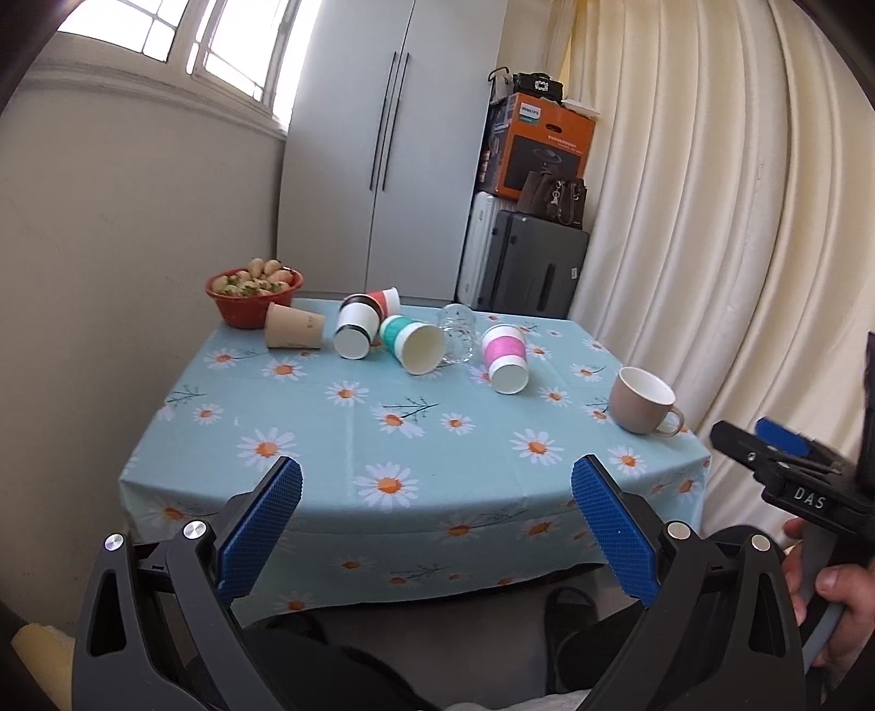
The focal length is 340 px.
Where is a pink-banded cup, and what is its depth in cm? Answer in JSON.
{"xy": [505, 356], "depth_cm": 46.4}
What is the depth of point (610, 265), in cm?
126.9
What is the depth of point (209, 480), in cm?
25.5
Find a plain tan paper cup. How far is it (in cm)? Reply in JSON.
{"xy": [292, 328], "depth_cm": 45.8}
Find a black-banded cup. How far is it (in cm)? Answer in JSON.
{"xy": [356, 328], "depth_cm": 46.9}
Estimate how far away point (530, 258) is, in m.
1.34
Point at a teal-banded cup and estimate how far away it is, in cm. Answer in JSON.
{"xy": [412, 343], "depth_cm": 46.2}
